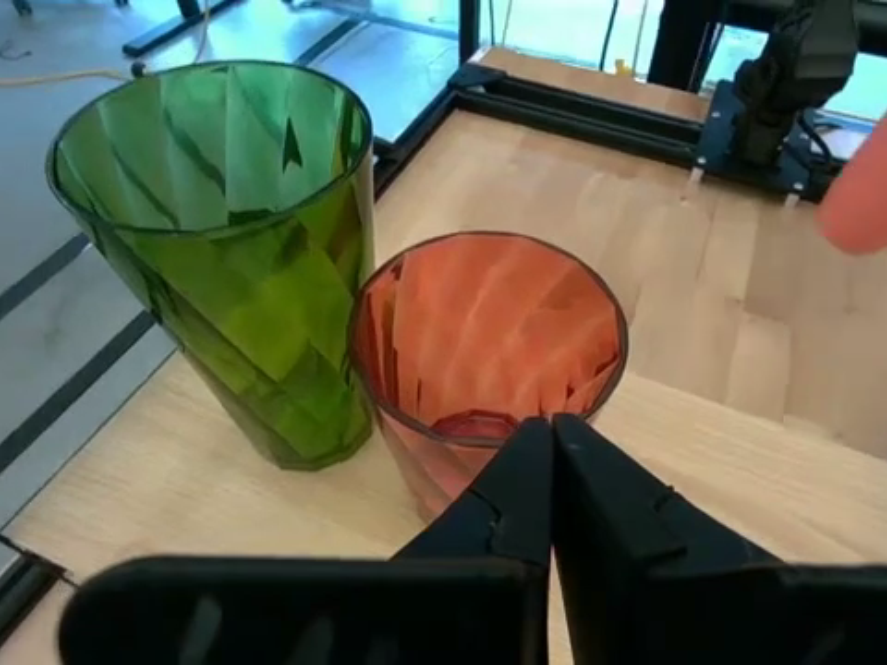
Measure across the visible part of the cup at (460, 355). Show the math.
Physical size ~ 8.3 cm
Opposite edges: (378, 410), (591, 271)
Size in pixels = sqrt((591 - 378)**2 + (410 - 271)**2) = 254 px
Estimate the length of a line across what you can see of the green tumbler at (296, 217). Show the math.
Physical size ~ 8.5 cm
Opposite edges: (163, 324), (371, 158)
Size in pixels = sqrt((371 - 163)**2 + (324 - 158)**2) = 266 px
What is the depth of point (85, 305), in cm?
159.1
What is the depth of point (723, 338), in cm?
53.8
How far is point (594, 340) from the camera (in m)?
0.20
